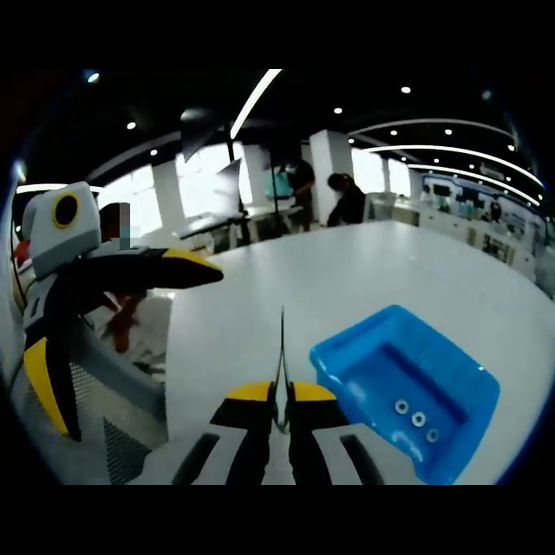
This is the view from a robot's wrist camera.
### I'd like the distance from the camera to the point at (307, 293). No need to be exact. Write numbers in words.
Three hundred thirty-one millimetres.

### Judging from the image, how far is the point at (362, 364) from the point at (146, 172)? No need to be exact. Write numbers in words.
Four thousand three hundred fourteen millimetres.

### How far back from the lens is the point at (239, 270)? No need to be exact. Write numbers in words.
Four hundred seventy-one millimetres.

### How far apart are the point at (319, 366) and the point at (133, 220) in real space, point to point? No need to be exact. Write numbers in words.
Four thousand two hundred seventy-six millimetres.

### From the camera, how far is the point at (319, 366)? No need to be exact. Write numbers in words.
One hundred thirty-five millimetres.

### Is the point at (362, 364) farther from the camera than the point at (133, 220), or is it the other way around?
The point at (133, 220).

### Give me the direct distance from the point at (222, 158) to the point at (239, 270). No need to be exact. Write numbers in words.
Three thousand seven hundred seventy-nine millimetres.

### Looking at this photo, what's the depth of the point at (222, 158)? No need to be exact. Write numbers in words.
Two thousand nine hundred twenty-one millimetres.

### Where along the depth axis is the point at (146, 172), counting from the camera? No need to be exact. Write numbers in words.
Two thousand three hundred eighty millimetres.

